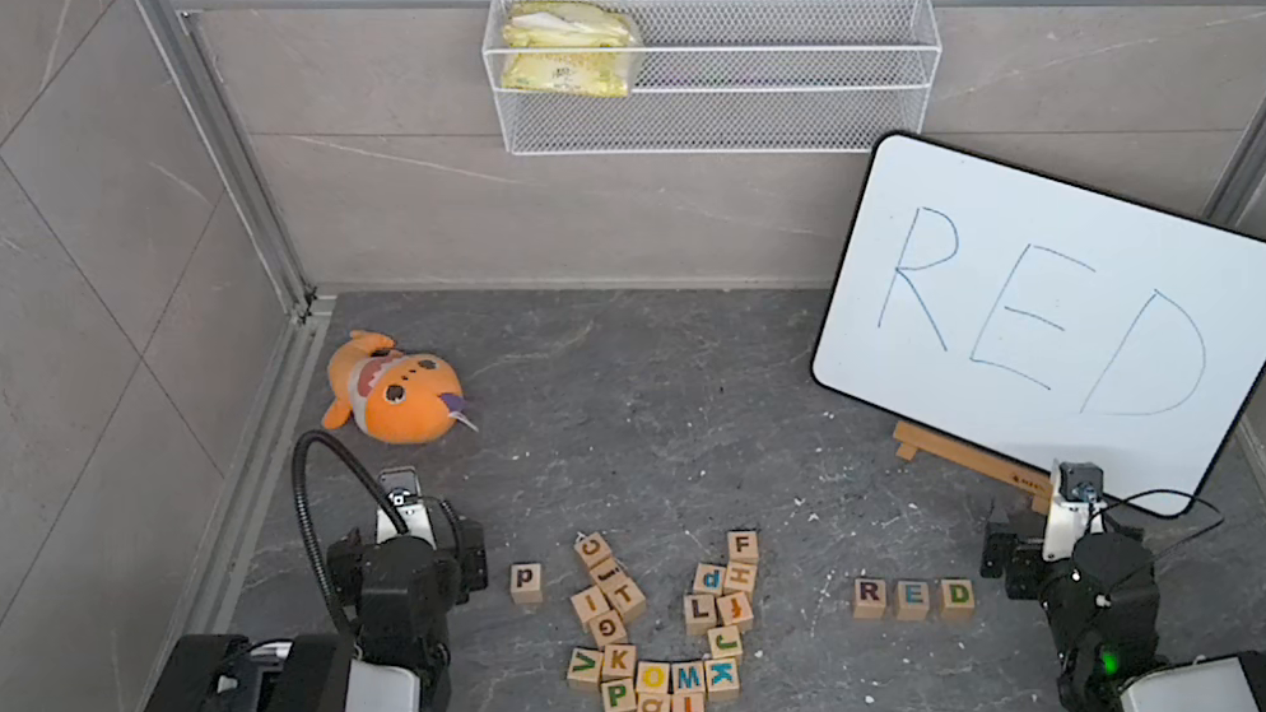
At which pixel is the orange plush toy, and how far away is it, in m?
(389, 392), 1.014 m
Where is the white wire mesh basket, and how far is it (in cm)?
(561, 87), 88.1 cm
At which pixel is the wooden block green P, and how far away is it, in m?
(619, 697), 0.862 m
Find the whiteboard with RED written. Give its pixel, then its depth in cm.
(1036, 317), 94.6 cm
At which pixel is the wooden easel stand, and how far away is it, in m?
(911, 440), 1.035 m
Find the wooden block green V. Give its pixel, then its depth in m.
(583, 665), 0.881 m
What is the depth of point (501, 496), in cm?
103.7
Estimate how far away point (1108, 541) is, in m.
0.74
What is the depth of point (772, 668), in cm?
90.8
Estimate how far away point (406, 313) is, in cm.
121.9
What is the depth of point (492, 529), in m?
1.01
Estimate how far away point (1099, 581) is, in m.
0.71
